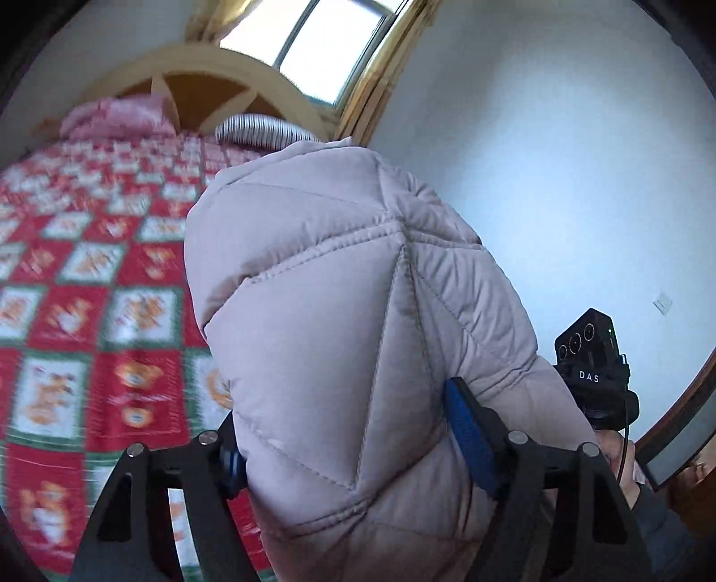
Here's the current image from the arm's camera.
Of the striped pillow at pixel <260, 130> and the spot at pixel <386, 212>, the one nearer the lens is the spot at pixel <386, 212>.
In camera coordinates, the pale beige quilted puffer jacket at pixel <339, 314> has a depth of 0.085m.
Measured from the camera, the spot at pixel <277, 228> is 0.092m away.
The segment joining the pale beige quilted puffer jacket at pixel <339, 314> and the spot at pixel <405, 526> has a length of 0.074m.
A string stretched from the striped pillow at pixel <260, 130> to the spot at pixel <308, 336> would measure 1.387m.
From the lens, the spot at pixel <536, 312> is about 1.301m away.
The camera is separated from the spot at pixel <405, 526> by 0.068m.
